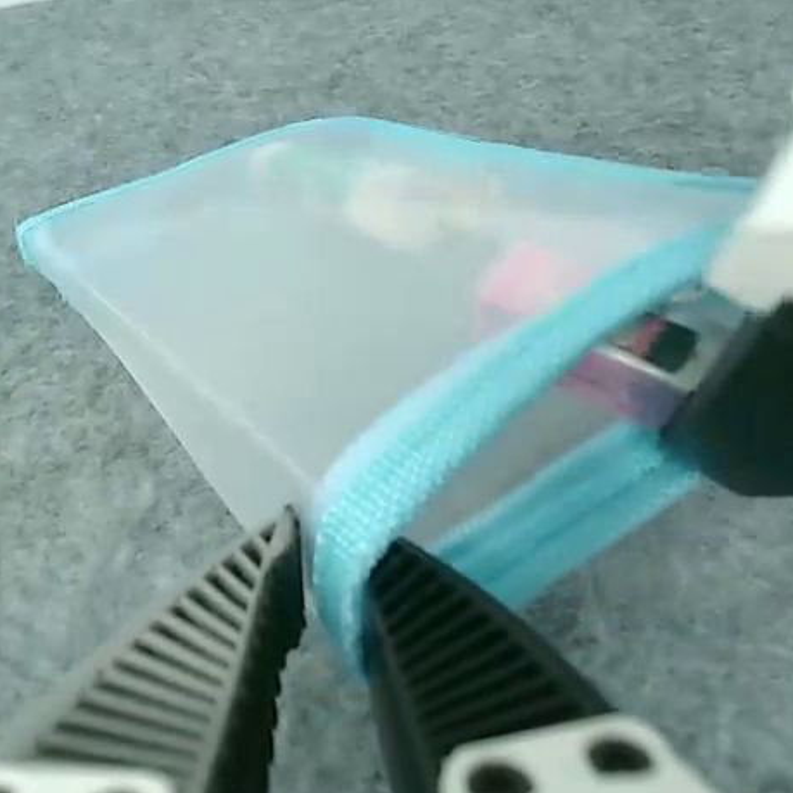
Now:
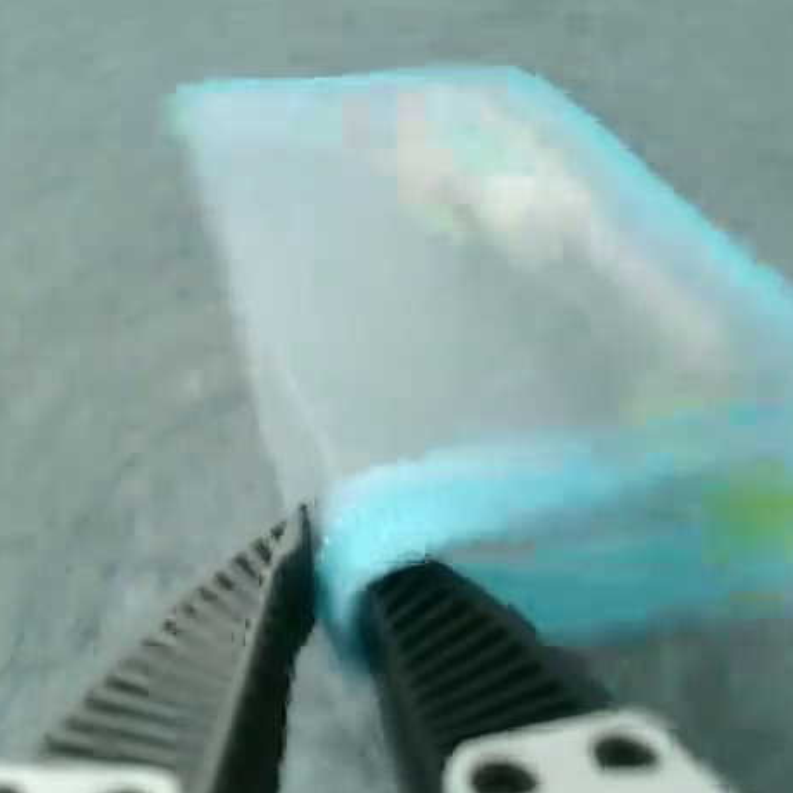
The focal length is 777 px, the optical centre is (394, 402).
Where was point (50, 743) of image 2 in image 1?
on the gripper
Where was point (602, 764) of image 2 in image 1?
on the gripper
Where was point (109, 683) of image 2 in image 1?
on the gripper
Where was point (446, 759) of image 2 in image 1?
on the gripper
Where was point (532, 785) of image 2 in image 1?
on the gripper
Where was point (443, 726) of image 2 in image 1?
on the gripper
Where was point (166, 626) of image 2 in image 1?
on the gripper
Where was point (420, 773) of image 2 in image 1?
on the gripper
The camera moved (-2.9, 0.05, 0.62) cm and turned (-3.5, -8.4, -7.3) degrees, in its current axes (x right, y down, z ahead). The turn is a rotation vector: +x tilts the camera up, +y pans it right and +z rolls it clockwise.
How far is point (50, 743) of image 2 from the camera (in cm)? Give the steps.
Same point in image 1: it moves with the camera, so can't triangulate
Depth ≈ 8.0 cm
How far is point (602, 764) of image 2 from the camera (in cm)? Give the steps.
Same point in image 1: it moves with the camera, so can't triangulate
Depth ≈ 7.6 cm
